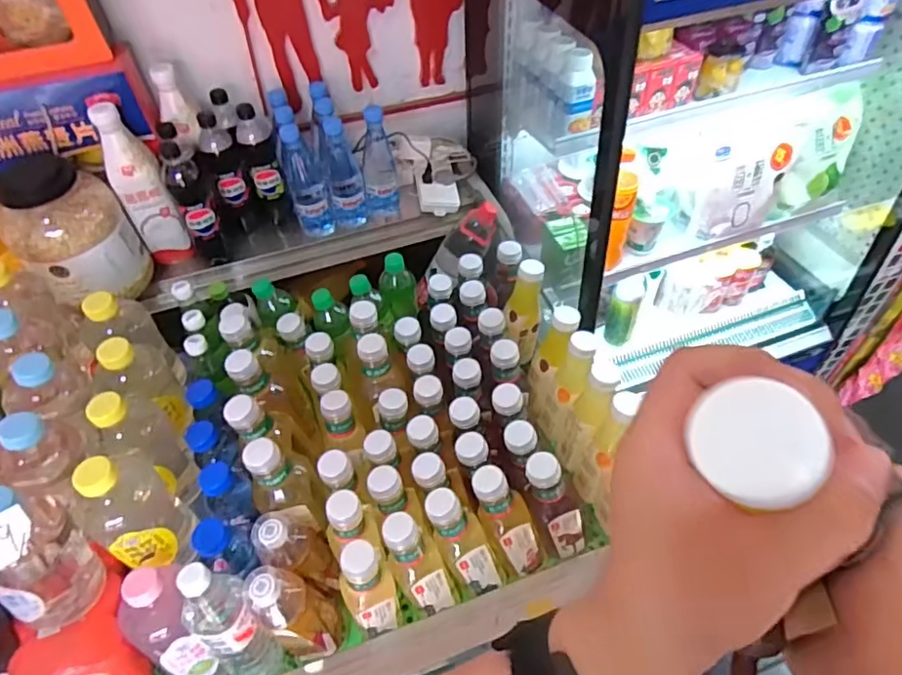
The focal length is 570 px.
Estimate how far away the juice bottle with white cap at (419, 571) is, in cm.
72.0
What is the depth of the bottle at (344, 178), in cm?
112.5
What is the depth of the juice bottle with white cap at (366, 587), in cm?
69.5
